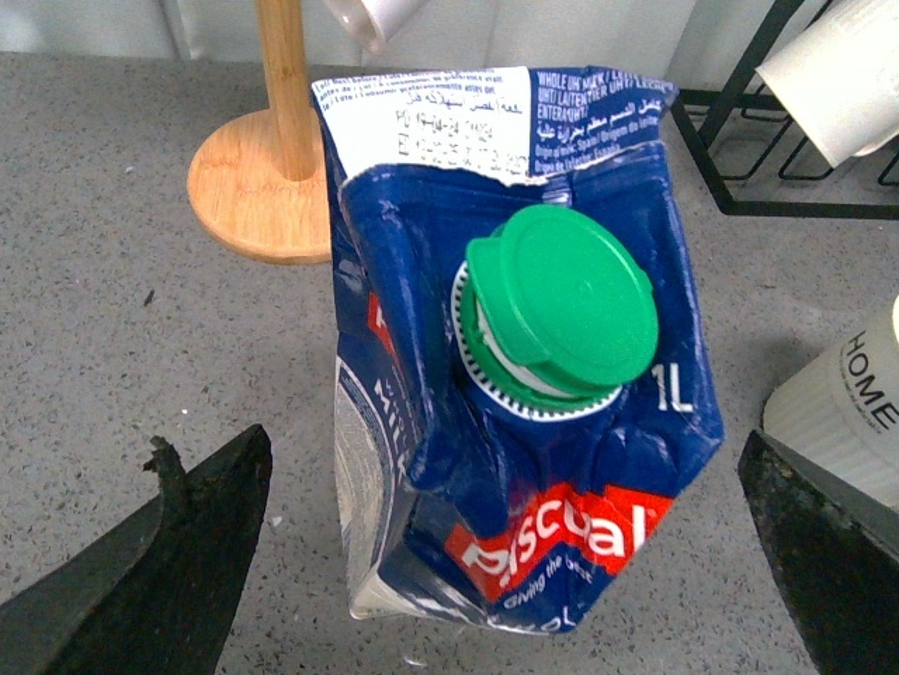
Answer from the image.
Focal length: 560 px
(1) If a robot misplaced the wooden mug tree onto the cup's location, which direction in the image fixes it, left or right?
Solution: left
(2) If the arm is centered on the wooden mug tree and needs to be centered on the cup, does it move left or right in the camera view?
Solution: right
